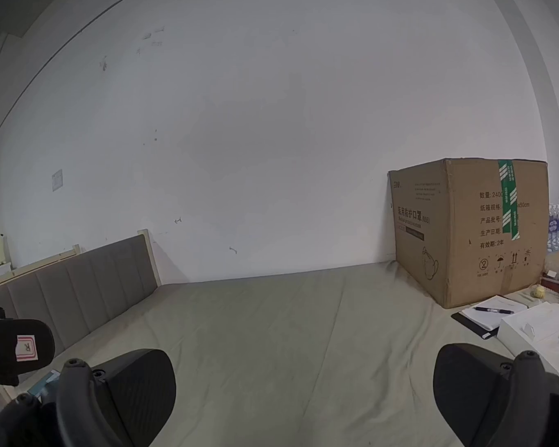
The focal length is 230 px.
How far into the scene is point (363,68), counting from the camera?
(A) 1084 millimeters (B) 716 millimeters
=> A
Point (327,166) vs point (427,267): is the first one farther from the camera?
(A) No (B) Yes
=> B
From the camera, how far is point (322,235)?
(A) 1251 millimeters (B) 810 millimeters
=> A
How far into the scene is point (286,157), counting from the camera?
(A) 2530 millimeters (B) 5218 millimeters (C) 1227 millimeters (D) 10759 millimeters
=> C
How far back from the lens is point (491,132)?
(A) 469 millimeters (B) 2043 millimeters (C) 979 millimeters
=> C
